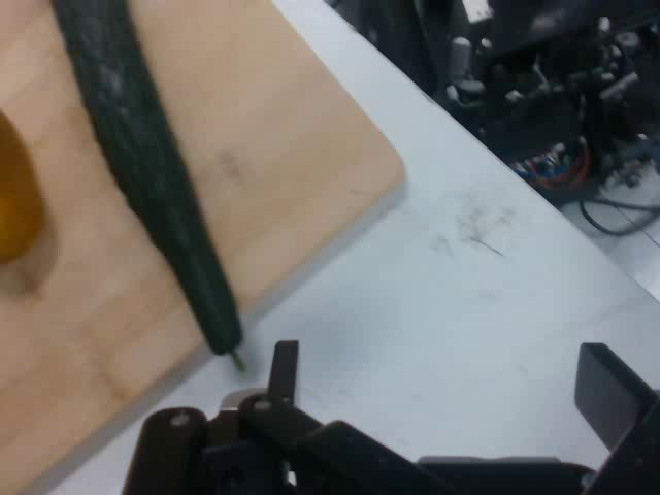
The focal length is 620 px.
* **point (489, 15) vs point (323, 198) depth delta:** 11.4 in
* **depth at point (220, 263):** 12.3 in
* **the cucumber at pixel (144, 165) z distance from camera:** 11.8 in
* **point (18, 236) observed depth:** 12.4 in
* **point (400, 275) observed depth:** 12.4 in
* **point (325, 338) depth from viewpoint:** 12.5 in
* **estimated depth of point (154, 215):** 11.9 in
